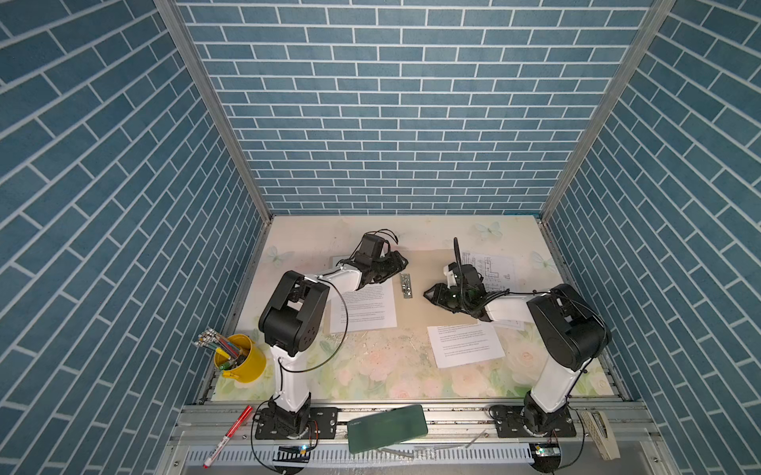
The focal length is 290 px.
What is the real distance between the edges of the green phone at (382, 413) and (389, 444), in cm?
6.8
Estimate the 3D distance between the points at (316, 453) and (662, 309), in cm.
92.6
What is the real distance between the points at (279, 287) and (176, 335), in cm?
42.9
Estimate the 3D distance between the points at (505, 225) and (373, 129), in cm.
67.8
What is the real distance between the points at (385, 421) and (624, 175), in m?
0.95
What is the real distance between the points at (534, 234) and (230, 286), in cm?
117.6
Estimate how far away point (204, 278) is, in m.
0.86
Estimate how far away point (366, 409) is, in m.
0.79
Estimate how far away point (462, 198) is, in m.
1.21
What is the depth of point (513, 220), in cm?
124.4
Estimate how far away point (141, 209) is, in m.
0.65
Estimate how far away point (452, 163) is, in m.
1.08
